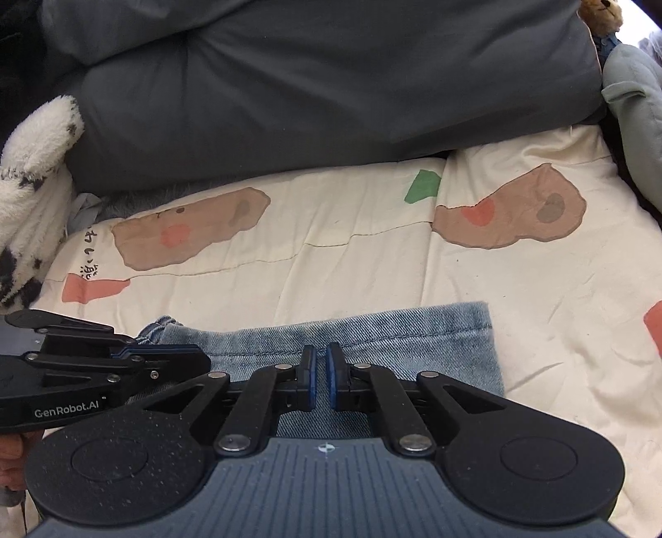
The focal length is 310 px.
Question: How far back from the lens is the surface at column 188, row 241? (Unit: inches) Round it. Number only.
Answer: 11

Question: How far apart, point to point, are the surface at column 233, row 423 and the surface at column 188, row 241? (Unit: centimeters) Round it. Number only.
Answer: 27

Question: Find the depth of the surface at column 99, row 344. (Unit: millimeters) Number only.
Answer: 144

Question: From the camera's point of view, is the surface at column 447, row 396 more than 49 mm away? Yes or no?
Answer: Yes

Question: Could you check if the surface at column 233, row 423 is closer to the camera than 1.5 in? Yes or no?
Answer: No

